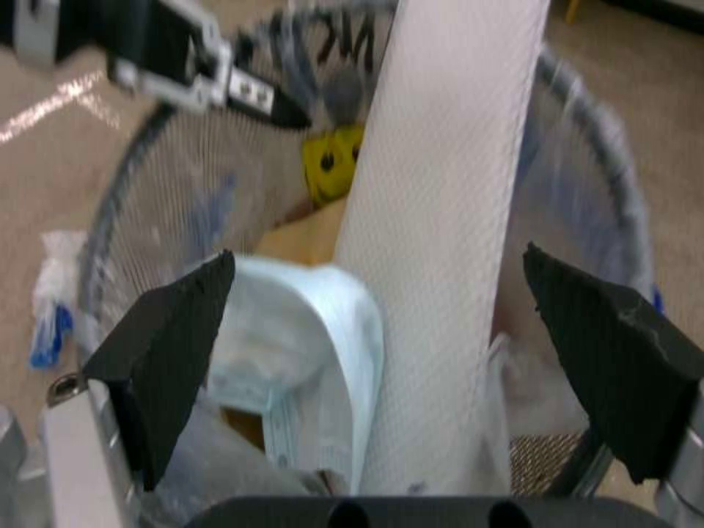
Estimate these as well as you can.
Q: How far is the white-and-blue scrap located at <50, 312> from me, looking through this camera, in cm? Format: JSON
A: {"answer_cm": 56.5}
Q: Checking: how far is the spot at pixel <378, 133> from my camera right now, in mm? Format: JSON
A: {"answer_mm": 220}
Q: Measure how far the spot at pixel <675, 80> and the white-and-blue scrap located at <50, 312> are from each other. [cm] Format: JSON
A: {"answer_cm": 161.4}
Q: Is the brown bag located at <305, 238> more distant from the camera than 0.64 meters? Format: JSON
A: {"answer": false}
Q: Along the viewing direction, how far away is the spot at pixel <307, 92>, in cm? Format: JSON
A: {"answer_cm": 25.7}
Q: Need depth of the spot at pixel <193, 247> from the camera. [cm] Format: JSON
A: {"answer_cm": 24.0}
